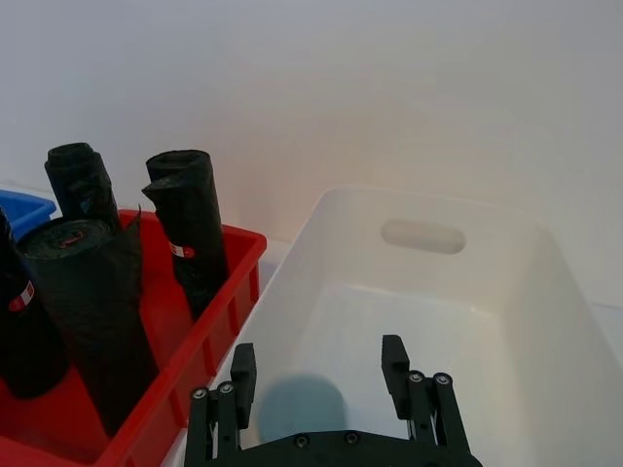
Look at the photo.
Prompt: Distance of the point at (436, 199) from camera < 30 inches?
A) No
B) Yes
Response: B) Yes

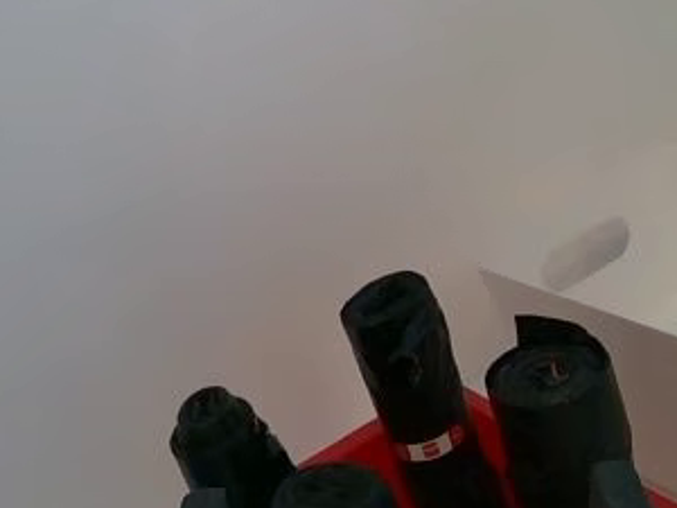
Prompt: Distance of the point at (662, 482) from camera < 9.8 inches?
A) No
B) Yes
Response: A) No

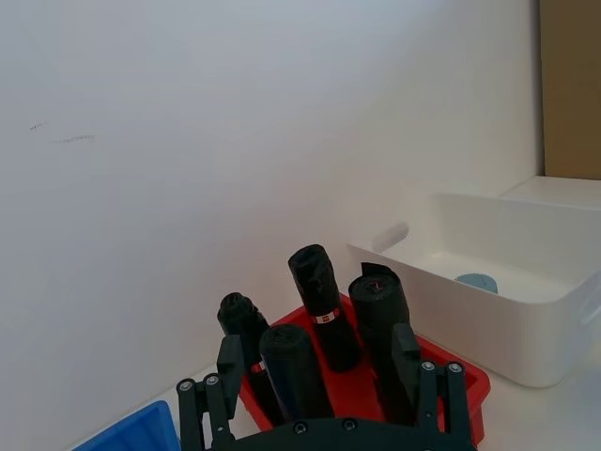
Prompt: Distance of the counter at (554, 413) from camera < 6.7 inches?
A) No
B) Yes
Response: A) No

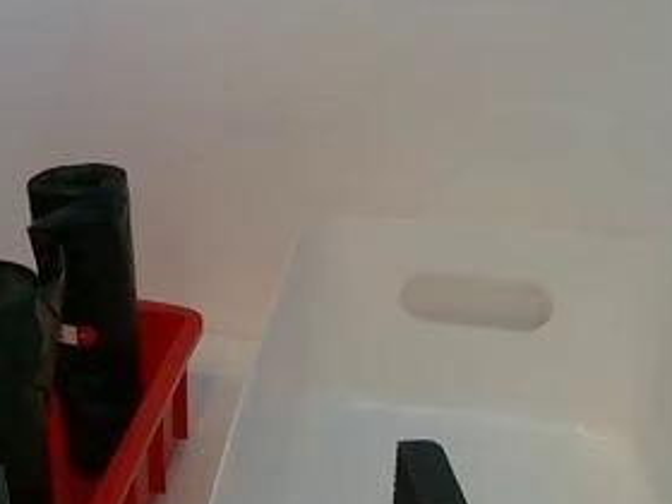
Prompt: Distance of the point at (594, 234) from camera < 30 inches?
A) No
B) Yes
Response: B) Yes

